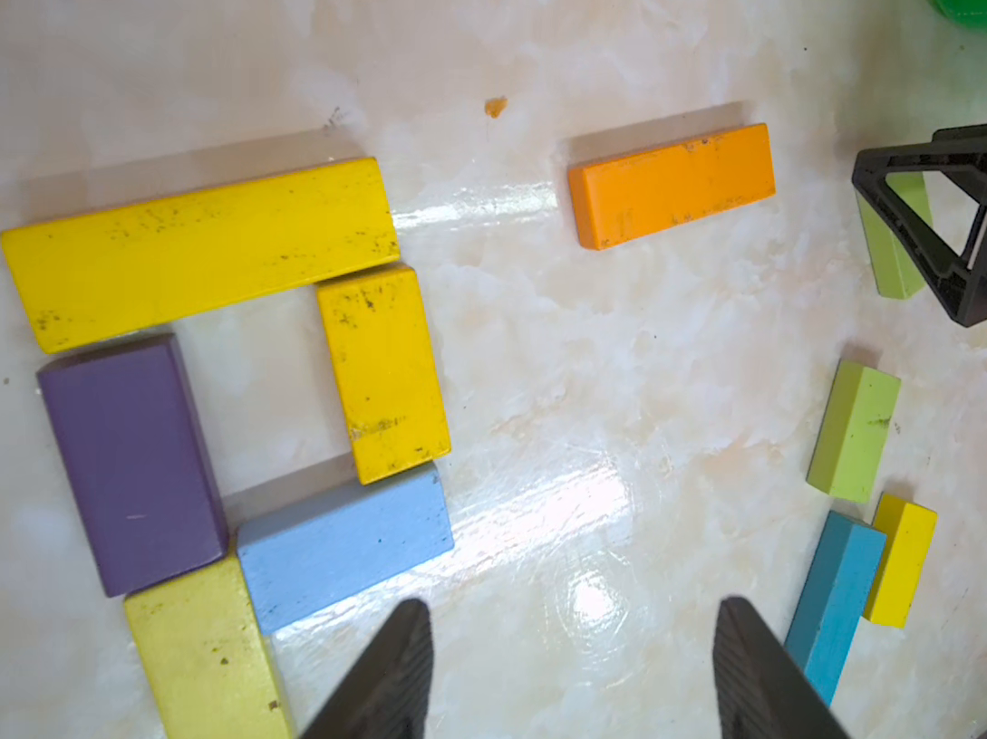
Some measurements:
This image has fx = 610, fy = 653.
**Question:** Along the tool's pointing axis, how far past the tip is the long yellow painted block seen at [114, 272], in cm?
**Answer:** 7.7

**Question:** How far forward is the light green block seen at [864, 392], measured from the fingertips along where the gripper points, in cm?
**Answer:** 17.3

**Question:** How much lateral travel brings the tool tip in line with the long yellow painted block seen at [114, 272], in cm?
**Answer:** 11.8 left

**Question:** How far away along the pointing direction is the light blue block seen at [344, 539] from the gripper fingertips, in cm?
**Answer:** 7.1

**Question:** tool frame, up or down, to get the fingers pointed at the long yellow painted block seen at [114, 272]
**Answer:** up

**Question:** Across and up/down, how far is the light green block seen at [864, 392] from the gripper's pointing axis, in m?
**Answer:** 0.135 right, 0.085 down

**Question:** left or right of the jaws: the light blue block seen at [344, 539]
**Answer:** left

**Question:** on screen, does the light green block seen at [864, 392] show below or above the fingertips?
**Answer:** above

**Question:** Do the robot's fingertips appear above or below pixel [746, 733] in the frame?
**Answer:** above

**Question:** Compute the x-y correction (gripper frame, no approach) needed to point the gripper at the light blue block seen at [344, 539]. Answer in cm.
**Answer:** 7.2 left, 6.2 down

